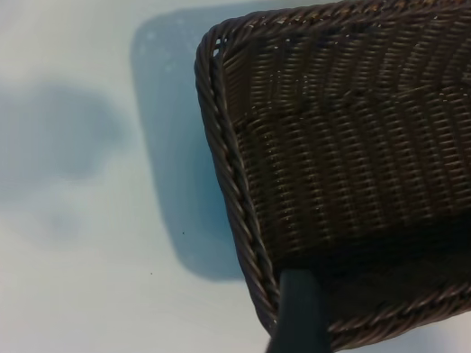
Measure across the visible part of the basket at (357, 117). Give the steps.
Physical span ≈ 19.9 cm
Edges: (348, 1), (395, 336)
Span in the image = √((395 - 348)² + (336 - 1)²) = 338 px
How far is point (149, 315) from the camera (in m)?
0.310
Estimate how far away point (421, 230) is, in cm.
35.3
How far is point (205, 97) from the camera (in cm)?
26.9
